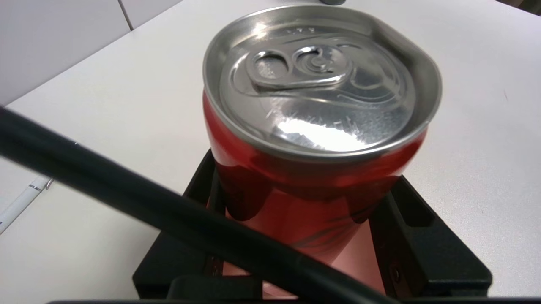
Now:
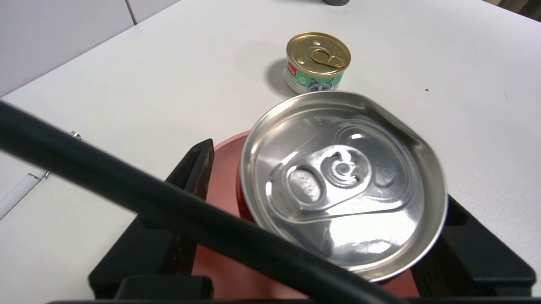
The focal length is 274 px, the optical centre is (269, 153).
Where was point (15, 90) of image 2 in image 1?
[14, 101]
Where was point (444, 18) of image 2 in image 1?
[443, 15]
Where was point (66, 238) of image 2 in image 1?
[68, 248]
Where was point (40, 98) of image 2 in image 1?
[39, 108]
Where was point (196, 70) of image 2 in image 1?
[193, 76]
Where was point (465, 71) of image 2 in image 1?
[463, 70]
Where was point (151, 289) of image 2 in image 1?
on the gripper
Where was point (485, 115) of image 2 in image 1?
[484, 115]
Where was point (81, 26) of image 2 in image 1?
[77, 35]
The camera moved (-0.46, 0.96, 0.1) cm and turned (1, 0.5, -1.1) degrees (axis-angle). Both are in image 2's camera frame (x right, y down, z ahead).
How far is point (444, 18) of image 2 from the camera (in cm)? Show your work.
In image 1: (443, 15)
Lens distortion: small
Without the rotation = (443, 15) rotated by (-1, -0.5, 1.1) degrees = (441, 25)
Parallax in y = 25 - 18 = 7 px, too small to triangulate
Estimated depth ≈ 39.0 cm
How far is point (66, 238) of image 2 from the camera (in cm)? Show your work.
In image 1: (68, 248)
Lens distortion: small
Without the rotation = (68, 248) rotated by (-1, -0.5, 1.1) degrees = (61, 250)
Parallax in y = 250 - 238 = 12 px
Pixels from centre = 250 - 153 = 97 px
Depth = (focal length × move down - pixels from centre × move ahead) / parallax = (274 × 0.96 - 97 × 0.1) / 12 = (263.04 - 9.7) / 12 = 253.34 / 12 = 21.1 cm
